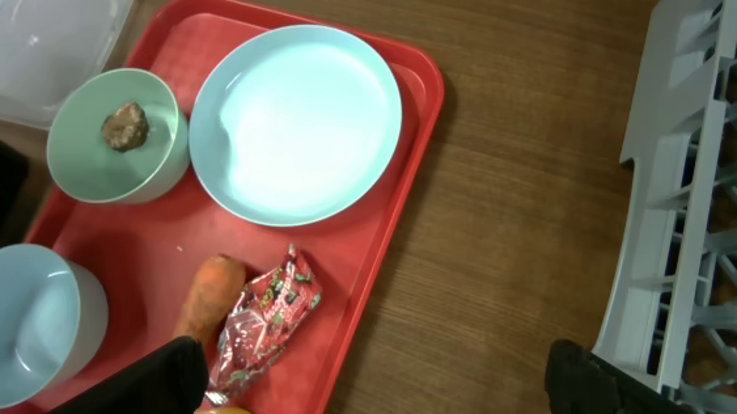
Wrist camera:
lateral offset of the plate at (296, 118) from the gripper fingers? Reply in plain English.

With respect to the gripper tips, the lateral displacement of the plate at (296, 118) is 7.0 cm left.

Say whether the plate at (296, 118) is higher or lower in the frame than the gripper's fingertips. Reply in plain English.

In the frame, the plate at (296, 118) appears higher than the gripper's fingertips.

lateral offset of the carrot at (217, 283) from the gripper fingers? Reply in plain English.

With respect to the gripper tips, the lateral displacement of the carrot at (217, 283) is 11.5 cm left.

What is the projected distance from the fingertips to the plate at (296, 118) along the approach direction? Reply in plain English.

The gripper's remaining advance to be level with the plate at (296, 118) is 30.3 cm.

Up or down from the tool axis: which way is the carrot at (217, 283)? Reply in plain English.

In the gripper frame, pointing straight at the carrot at (217, 283) requires the gripper to move down.

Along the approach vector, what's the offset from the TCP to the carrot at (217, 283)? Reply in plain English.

Along the gripper's pointing direction, the carrot at (217, 283) lies ahead of the fingertips by 18.7 cm.

